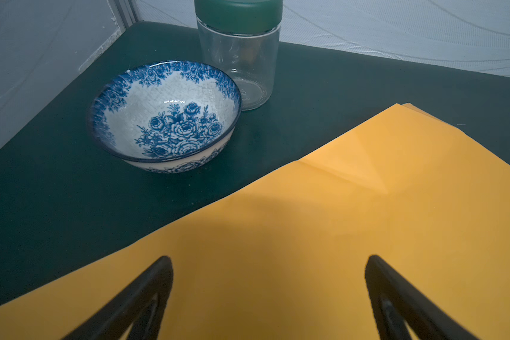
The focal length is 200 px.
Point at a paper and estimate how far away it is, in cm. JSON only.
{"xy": [403, 192], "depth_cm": 19.7}
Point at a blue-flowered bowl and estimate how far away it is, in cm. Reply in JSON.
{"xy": [163, 115], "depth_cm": 19.9}
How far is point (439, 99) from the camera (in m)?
0.31
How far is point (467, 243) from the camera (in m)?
0.17
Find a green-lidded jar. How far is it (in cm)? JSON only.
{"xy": [239, 10], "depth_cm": 15.1}
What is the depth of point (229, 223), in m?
0.17
